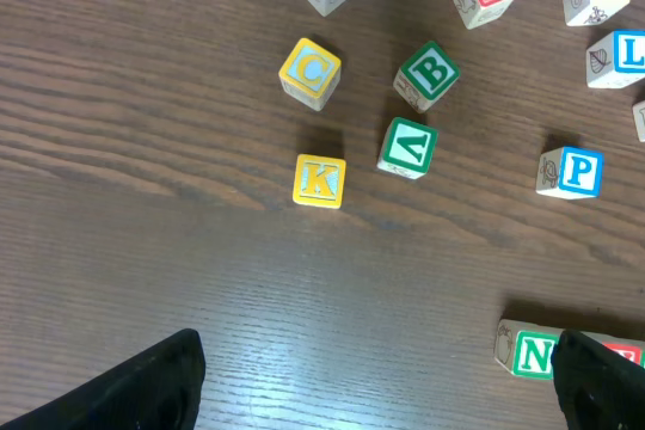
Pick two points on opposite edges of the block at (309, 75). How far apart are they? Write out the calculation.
Actual span ≈ 3.7 cm
Edges: (295, 98), (326, 50)
Span in the image = √((326 - 295)² + (98 - 50)²) = 57 px
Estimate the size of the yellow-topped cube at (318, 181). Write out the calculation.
Actual span ≈ 3.1 cm
Edges: (316, 206), (322, 156)
Span in the image = √((322 - 316)² + (206 - 156)²) = 50 px
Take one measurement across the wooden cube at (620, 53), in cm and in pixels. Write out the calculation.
Actual span ≈ 4.0 cm
Edges: (620, 30), (620, 87)
Span in the image = 87 - 30 = 57 px
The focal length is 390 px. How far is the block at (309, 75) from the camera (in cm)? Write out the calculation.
Distance from the camera = focal length · actual span / span in the image = 390 · 3.7 / 57 = 25.3 cm
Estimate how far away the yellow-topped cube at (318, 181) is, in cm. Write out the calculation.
Distance from the camera = focal length · actual span / span in the image = 390 · 3.1 / 50 = 24.2 cm
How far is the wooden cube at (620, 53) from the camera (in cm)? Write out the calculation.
Distance from the camera = focal length · actual span / span in the image = 390 · 4.0 / 57 = 27.4 cm
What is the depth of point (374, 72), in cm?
27.7
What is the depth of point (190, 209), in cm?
26.1
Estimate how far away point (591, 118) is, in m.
0.295
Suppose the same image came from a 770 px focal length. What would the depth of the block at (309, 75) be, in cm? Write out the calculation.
Distance from the camera = focal length · actual span / span in the image = 770 · 3.7 / 57 = 50.0 cm
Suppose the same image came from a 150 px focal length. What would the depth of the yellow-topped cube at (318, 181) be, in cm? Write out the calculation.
Distance from the camera = focal length · actual span / span in the image = 150 · 3.1 / 50 = 9.3 cm
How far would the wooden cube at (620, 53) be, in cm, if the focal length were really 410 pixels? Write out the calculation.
Distance from the camera = focal length · actual span / span in the image = 410 · 4.0 / 57 = 28.8 cm
